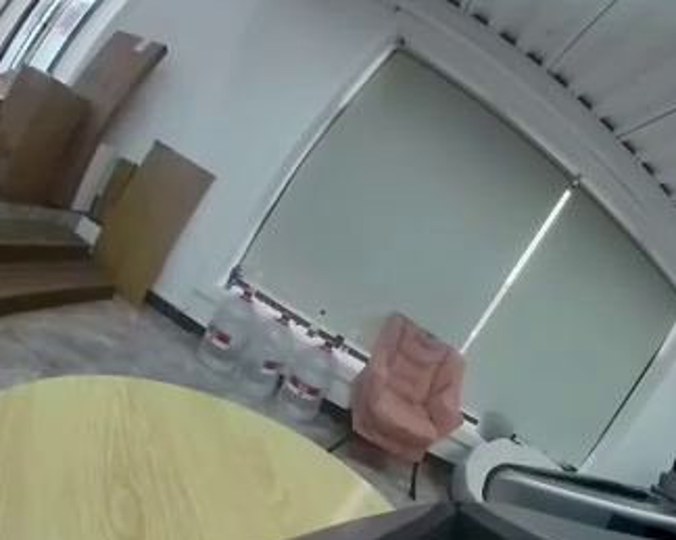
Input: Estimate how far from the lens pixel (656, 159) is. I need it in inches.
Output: roughly 59 inches
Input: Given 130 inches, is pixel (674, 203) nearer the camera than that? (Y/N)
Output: Y
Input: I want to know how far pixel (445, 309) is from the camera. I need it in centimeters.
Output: roughly 207 centimeters
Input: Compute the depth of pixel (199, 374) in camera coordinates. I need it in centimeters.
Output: roughly 182 centimeters
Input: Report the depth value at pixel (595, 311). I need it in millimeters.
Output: roughly 1866 millimeters
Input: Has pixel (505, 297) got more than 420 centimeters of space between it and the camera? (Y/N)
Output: N
